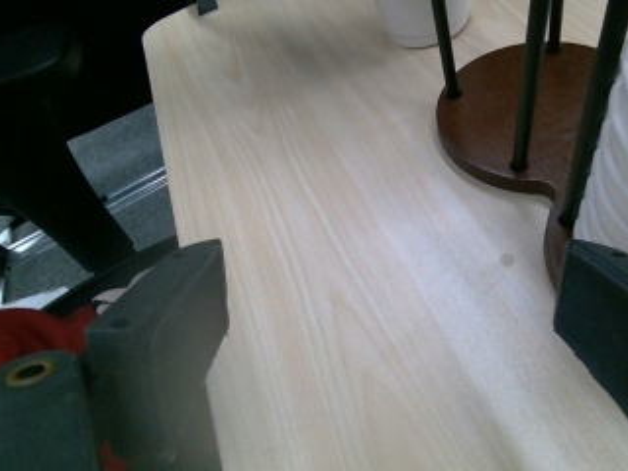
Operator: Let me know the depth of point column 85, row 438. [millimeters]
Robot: approximately 54mm
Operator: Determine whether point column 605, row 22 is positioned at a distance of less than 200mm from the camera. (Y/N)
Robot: Y
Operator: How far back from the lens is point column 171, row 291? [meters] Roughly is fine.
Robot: approximately 0.08m
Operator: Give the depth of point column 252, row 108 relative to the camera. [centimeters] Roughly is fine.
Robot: approximately 31cm
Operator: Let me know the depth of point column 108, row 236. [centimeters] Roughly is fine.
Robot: approximately 49cm
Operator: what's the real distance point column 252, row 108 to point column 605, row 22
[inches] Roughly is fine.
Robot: approximately 9in
